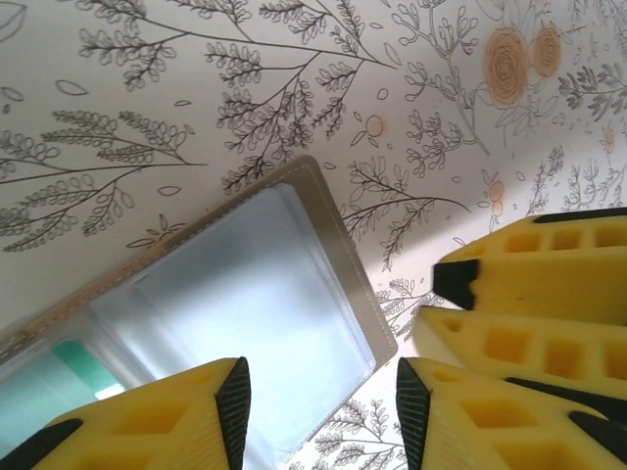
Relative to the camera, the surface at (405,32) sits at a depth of 16.0 centimetres.
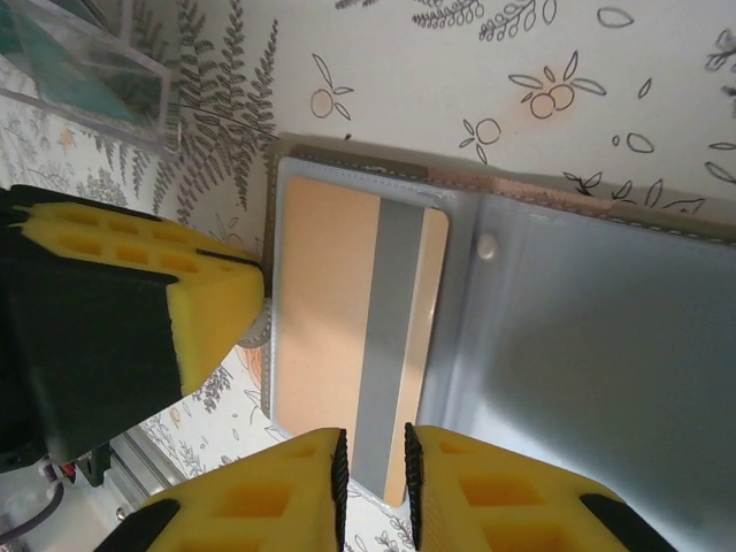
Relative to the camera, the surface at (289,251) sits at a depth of 13.5 centimetres.
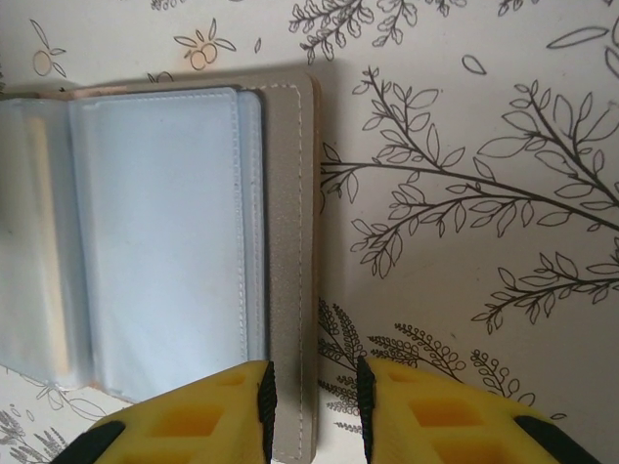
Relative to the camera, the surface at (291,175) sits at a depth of 9.2 centimetres.
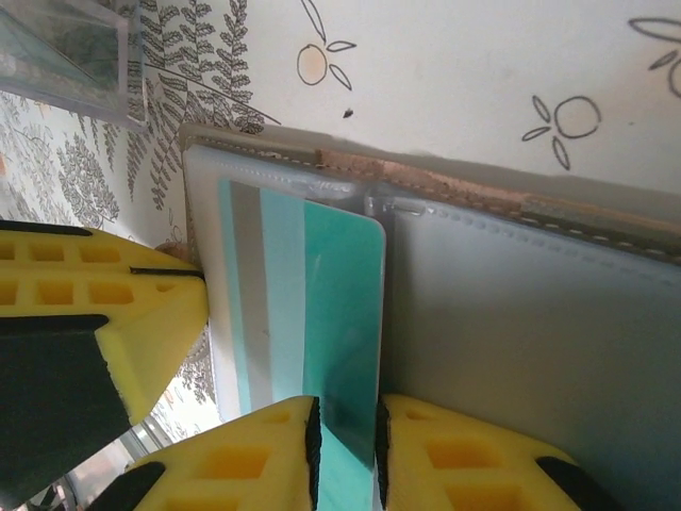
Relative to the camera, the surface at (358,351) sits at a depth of 8.6 centimetres.
